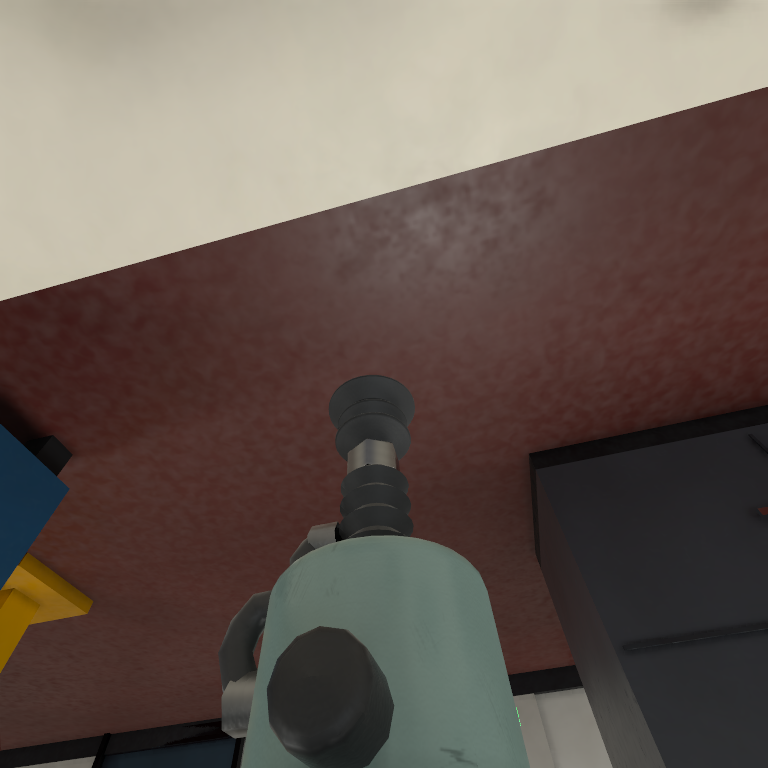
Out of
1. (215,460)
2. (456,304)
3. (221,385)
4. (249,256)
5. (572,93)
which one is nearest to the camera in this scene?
(572,93)

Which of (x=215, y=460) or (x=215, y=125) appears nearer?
(x=215, y=125)

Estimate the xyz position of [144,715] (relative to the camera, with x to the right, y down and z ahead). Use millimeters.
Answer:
(-1686, 2333, 3025)

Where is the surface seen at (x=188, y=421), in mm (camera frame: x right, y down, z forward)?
(-659, 126, 1448)

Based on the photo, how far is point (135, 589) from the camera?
2.050 metres

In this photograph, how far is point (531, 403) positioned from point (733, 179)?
791mm

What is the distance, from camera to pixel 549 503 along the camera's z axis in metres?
1.450

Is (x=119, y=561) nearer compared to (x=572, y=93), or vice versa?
(x=572, y=93)

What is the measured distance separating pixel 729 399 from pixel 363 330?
51.48 inches

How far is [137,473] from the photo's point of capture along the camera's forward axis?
1584 mm

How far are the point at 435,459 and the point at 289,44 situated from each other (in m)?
1.445

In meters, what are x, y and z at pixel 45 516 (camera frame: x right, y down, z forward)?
(-1.031, 0.404, 1.309)

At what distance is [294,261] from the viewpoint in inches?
44.80

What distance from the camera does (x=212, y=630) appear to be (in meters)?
2.329

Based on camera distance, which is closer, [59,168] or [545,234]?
[59,168]

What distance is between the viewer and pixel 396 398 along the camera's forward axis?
11.8 centimetres

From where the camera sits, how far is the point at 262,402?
1414mm

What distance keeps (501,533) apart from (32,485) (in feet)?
5.703

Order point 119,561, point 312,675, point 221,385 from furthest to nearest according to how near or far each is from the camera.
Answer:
point 119,561, point 221,385, point 312,675

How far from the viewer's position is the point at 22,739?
10.489 feet

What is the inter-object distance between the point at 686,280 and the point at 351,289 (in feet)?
3.126

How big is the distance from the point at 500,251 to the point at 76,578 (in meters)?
2.280

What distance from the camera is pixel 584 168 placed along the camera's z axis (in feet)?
3.397
